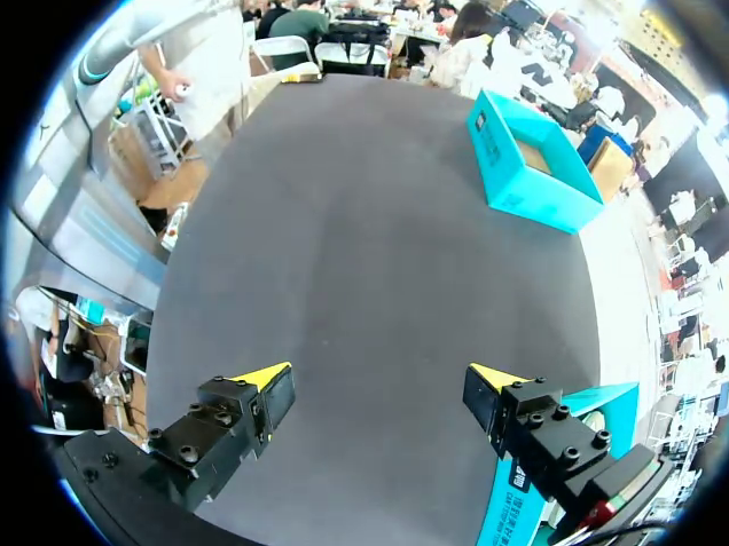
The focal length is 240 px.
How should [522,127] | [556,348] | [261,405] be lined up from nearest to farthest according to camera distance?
[261,405]
[556,348]
[522,127]

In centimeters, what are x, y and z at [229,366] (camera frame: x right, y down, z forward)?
(-21.1, 14.2, 31.2)

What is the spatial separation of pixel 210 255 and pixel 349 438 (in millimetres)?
385

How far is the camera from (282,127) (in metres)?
0.521

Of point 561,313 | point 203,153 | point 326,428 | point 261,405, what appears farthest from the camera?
point 203,153

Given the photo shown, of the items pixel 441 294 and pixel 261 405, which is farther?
pixel 441 294

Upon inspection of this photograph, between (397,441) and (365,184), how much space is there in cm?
45.5

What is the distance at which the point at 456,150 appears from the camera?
0.528m

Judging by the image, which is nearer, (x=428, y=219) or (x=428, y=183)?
(x=428, y=219)

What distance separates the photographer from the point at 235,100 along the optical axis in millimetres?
715

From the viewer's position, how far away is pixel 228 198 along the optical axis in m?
0.426

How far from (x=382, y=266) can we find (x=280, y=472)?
376 millimetres

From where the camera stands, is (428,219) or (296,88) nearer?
(428,219)

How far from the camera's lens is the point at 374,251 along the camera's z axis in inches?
15.77

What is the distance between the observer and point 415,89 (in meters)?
0.659

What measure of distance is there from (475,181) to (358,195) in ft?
0.911

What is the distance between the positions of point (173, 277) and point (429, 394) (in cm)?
49.5

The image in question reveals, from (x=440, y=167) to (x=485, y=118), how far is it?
0.672 ft

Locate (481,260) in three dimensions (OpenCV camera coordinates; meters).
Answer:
(0.217, -0.025, 0.411)

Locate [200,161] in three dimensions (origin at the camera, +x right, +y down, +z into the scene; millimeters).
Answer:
(-1309, -878, 1430)

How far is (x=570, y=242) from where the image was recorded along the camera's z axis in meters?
0.458

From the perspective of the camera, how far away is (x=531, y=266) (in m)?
0.417

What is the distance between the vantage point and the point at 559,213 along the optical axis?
0.414 meters
